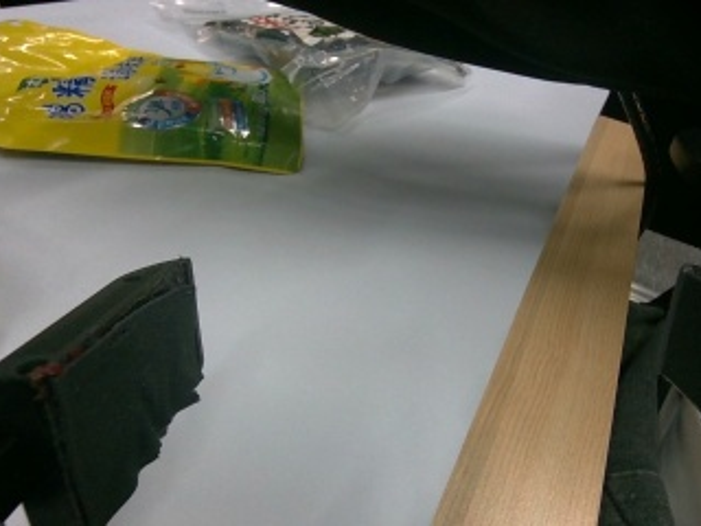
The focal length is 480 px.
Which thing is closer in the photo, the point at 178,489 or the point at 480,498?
the point at 178,489

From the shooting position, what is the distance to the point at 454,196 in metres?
0.280

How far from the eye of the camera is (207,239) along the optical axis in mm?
224

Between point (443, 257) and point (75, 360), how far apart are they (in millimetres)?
192

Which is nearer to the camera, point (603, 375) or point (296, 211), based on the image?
point (603, 375)

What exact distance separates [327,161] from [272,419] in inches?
7.01

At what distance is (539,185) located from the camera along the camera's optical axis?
304 millimetres

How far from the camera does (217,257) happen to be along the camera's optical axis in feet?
0.706

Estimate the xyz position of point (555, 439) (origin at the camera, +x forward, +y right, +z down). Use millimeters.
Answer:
(183, 82, 70)

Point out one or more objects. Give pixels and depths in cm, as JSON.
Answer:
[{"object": "yellow pouch", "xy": [128, 104], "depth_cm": 28.0}]

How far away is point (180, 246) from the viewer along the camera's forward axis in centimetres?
21.8

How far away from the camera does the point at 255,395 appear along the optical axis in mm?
164

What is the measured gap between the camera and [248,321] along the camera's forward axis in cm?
18.9

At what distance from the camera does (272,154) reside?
0.273 m

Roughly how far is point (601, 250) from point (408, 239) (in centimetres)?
13.9

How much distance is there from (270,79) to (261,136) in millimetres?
76

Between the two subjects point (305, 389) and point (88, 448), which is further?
point (305, 389)

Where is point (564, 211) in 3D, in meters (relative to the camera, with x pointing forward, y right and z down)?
(0.322, 0.150, -0.036)
